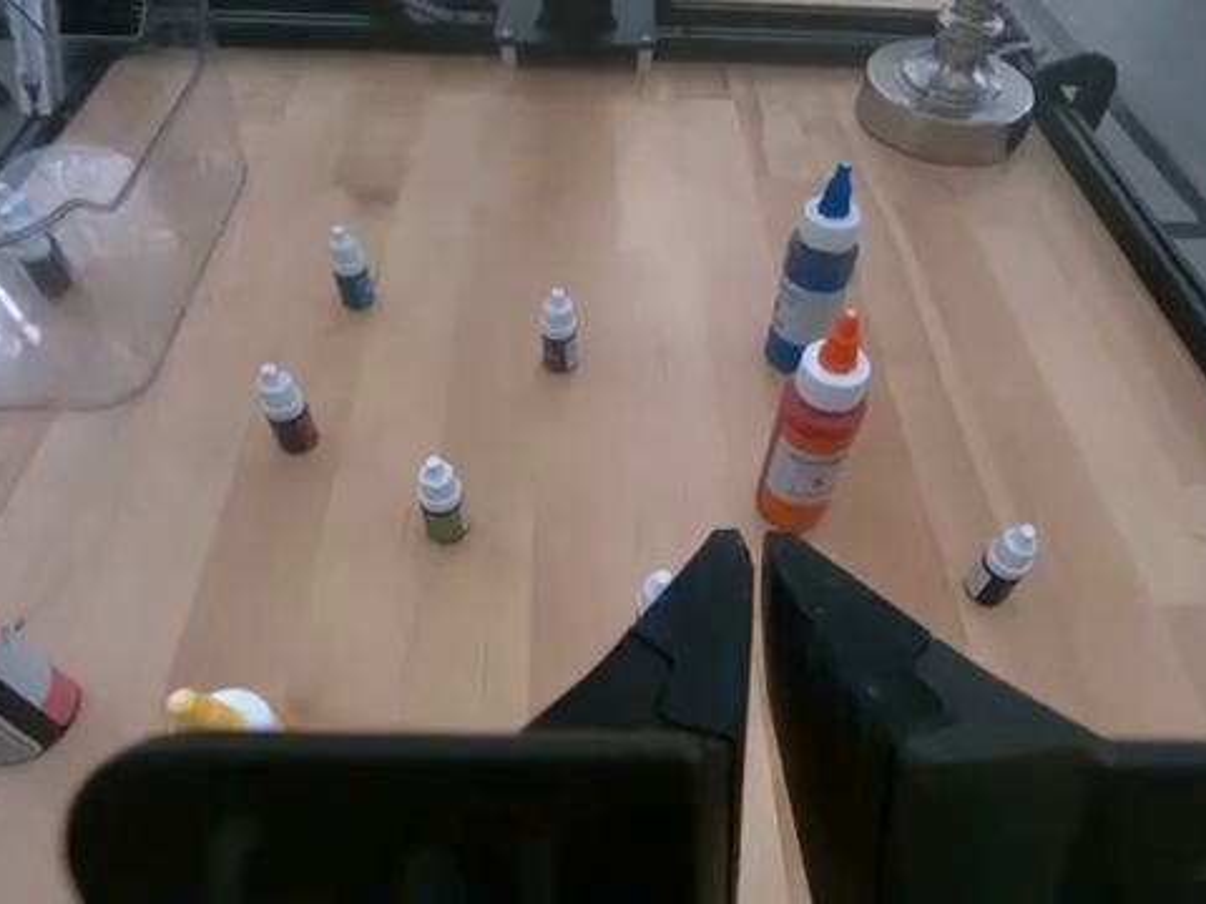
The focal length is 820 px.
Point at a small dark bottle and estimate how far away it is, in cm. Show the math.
Pixel: (282, 403)
Edges: (264, 365), (307, 450)
Size in pixels = sqrt((307 - 264)^2 + (450 - 365)^2) = 95 px
Real size ≈ 4.6 cm
Distance = focal length * real size / size in pixels = 820 * 4.6 / 95 = 39.7 cm
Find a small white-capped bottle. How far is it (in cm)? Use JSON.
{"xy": [438, 490], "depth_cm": 34.1}
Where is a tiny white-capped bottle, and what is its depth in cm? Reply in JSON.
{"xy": [1003, 563], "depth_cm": 34.4}
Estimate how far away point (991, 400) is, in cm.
44.7
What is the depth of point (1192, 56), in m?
2.664
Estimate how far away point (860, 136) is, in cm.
61.4
